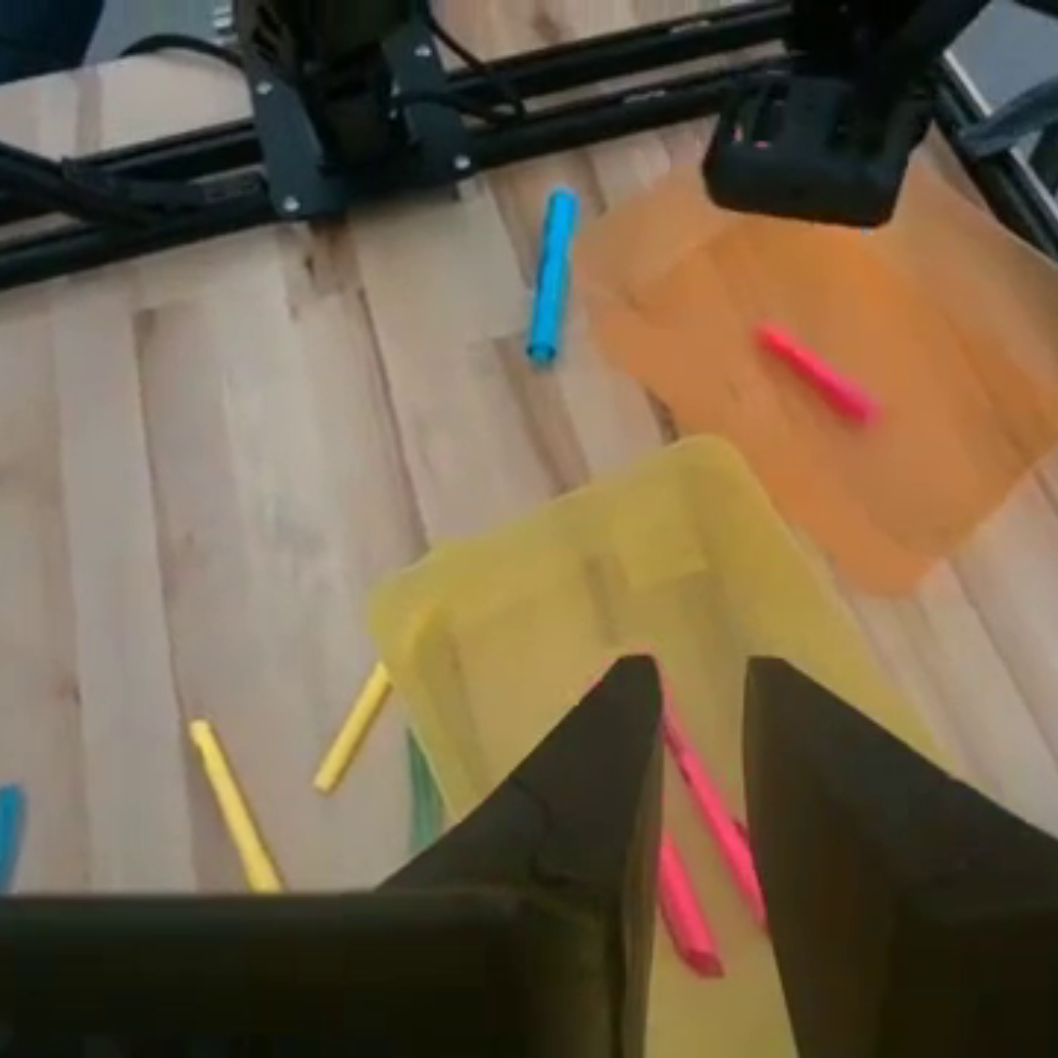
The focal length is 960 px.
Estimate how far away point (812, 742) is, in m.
0.081
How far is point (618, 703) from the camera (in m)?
0.091
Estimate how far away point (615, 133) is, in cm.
62.6
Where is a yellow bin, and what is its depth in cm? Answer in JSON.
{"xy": [656, 568], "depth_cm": 49.4}
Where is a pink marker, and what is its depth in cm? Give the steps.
Location: (844, 395)
Edge pixels: (763, 323), (871, 418)
Size in pixels = sqrt((871 - 763)**2 + (418 - 323)**2) = 144 px
Physical size ~ 8.4 cm
Depth = focal length * physical size / size in pixels = 960 * 8.4 / 144 = 56.0 cm
